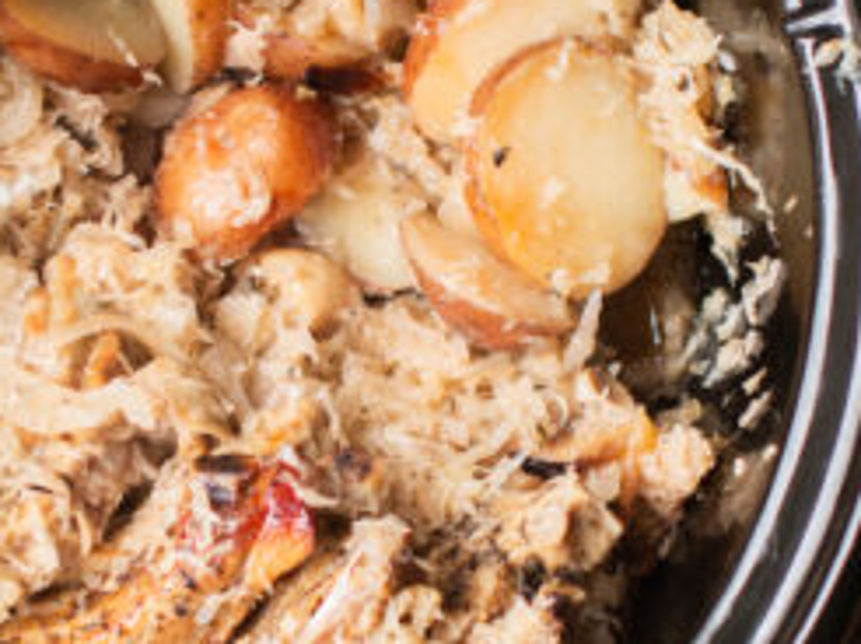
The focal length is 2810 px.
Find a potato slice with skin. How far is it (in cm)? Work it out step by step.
Location: (565, 169)
Opposite edges: (537, 47), (593, 288)
Size in the image = √((593 - 537)² + (288 - 47)²) = 247 px
True size ≈ 5.7 cm
Distance = focal length × true size / size in the image = 2810 × 5.7 / 247 = 64.8 cm
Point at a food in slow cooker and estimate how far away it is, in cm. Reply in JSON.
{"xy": [292, 327], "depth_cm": 65.0}
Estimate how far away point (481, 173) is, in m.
0.65
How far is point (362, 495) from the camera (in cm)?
64.0
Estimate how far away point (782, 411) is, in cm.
64.1
